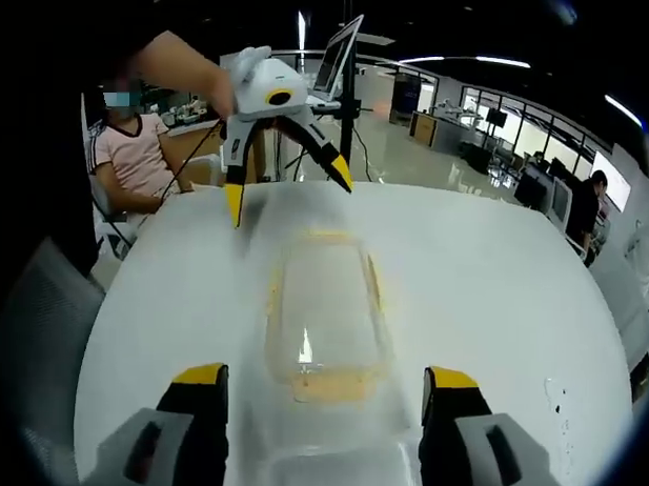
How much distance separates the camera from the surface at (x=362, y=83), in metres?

~5.012 metres

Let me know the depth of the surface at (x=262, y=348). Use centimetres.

~17.6 centimetres

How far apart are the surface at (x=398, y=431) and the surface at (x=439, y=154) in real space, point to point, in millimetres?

~4937 millimetres

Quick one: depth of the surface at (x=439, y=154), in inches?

~155.6 inches

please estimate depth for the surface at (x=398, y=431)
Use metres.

~0.122 metres

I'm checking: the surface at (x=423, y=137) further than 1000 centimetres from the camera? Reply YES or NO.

NO

